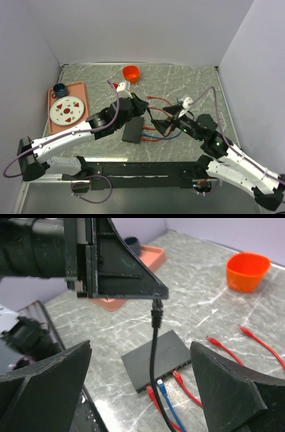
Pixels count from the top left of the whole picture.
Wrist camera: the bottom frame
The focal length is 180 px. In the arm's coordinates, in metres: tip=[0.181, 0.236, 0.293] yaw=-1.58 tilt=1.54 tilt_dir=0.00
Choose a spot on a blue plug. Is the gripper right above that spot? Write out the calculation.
Blue plug: at (160, 385)
Spot straight below the gripper: (172, 415)
Error right in the picture ≈ -0.021 m
Error up in the picture ≈ 0.060 m
Picture right, in the arm's axes = (cos(yaw), sin(yaw)) = (cos(-1.58), sin(-1.58)) = (-0.009, -1.000)
Picture up, in the arm's axes = (-sin(yaw), cos(yaw)) = (1.000, -0.009)
Move = error right × picture right + error up × picture up = -0.021 × (-0.009, -1.000) + 0.060 × (1.000, -0.009) = (0.060, 0.020) m
New position = tip + move = (0.181, 0.236) + (0.060, 0.020) = (0.241, 0.256) m
Length of the move = √(0.060² + 0.020²) = 0.063 m
Lined up (within 0.02 m)? 0.063 ≥ 0.02, so no
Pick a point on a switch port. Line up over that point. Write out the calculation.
Switch port: at (168, 374)
Spot straight below the gripper: (172, 415)
Error right in the picture ≈ -0.003 m
Error up in the picture ≈ 0.088 m
Picture right, in the arm's axes = (cos(yaw), sin(yaw)) = (cos(-1.58), sin(-1.58)) = (-0.009, -1.000)
Picture up, in the arm's axes = (-sin(yaw), cos(yaw)) = (1.000, -0.009)
Move = error right × picture right + error up × picture up = -0.003 × (-0.009, -1.000) + 0.088 × (1.000, -0.009) = (0.088, 0.002) m
New position = tip + move = (0.181, 0.236) + (0.088, 0.002) = (0.269, 0.238) m
Length of the move = √(0.088² + 0.002²) = 0.088 m
Already lined up (within 0.02 m)? 0.088 ≥ 0.02, so no
